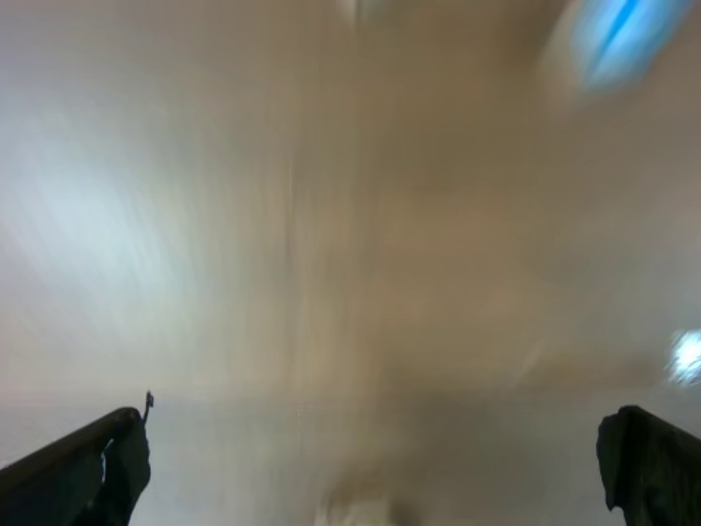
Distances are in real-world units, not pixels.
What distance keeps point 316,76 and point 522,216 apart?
11.1cm

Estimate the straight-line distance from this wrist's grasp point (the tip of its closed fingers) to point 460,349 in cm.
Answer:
12.0

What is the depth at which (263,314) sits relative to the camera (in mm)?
209

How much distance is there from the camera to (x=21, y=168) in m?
0.211

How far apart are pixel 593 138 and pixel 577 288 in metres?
0.069

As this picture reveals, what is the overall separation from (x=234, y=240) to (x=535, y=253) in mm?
133

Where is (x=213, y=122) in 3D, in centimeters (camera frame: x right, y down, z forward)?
(-5.9, -6.1, 21.1)

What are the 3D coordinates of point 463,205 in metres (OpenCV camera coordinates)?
(0.051, -0.026, 0.209)

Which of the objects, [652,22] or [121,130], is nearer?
[652,22]

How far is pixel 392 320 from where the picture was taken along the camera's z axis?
8.19 inches

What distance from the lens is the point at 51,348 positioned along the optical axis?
8.26 inches

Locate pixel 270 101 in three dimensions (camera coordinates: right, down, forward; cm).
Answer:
(-3.4, -7.1, 21.0)

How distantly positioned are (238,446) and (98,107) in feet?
0.520

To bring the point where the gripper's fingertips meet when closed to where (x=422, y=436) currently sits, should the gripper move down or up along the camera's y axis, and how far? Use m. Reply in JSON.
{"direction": "down", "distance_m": 0.042}

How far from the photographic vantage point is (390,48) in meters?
0.210

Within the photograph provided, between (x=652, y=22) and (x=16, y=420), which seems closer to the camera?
(x=652, y=22)

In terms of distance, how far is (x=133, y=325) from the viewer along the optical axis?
0.687ft

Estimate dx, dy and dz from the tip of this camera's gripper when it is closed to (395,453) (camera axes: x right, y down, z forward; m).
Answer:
(0.014, 0.050, 0.112)

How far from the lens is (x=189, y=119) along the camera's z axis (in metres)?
0.211

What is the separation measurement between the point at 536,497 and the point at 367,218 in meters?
0.146

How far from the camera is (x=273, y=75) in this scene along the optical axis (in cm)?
21.1

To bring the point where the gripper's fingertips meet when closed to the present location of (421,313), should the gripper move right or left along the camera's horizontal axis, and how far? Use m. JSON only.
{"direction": "right", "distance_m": 0.026}

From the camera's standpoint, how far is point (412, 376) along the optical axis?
0.207 metres

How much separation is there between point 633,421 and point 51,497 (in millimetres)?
98

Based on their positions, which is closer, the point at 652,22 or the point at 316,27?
the point at 652,22
